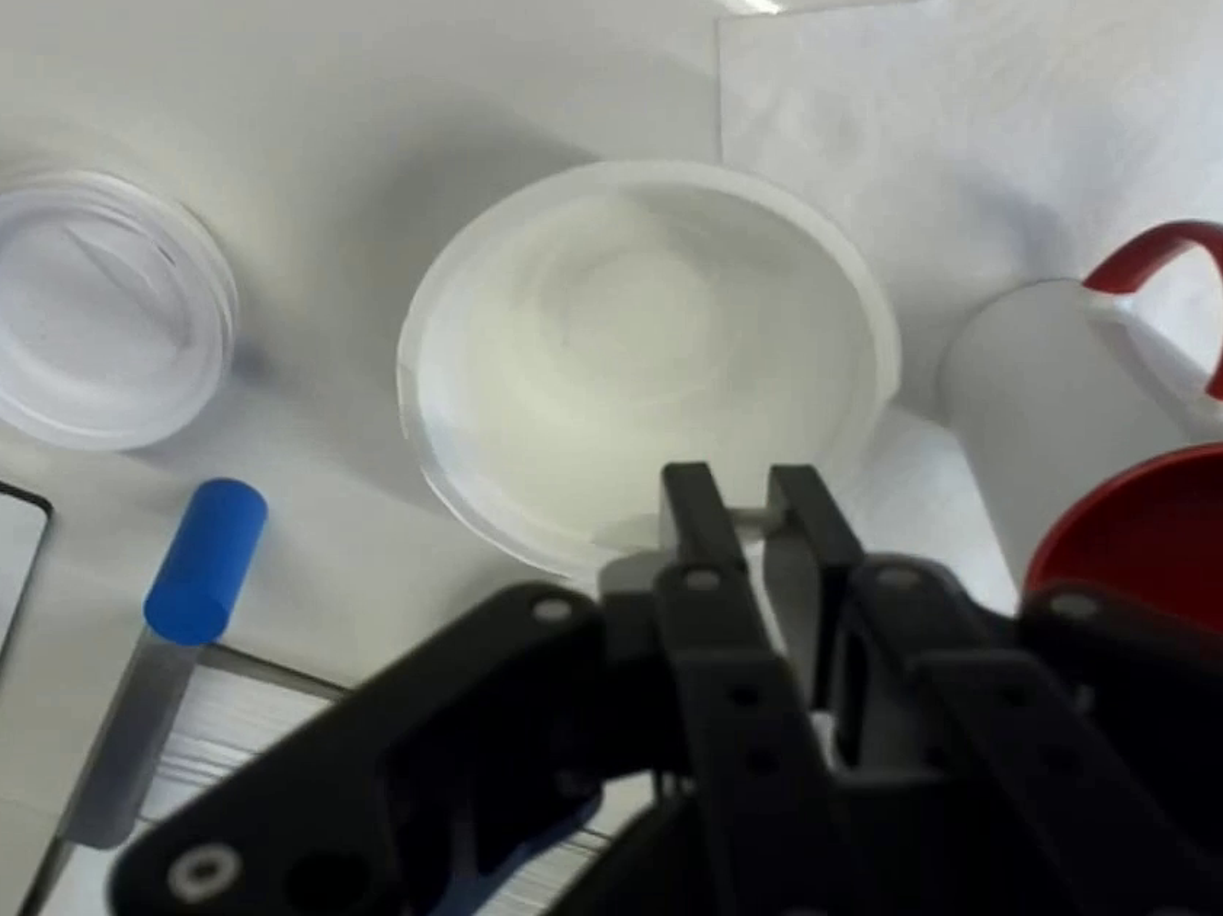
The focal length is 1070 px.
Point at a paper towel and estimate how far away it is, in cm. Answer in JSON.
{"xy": [1004, 125], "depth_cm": 33.5}
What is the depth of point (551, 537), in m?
0.365
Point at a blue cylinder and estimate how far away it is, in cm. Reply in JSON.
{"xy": [221, 525], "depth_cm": 39.2}
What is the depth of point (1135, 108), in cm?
33.2
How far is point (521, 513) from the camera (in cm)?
36.4
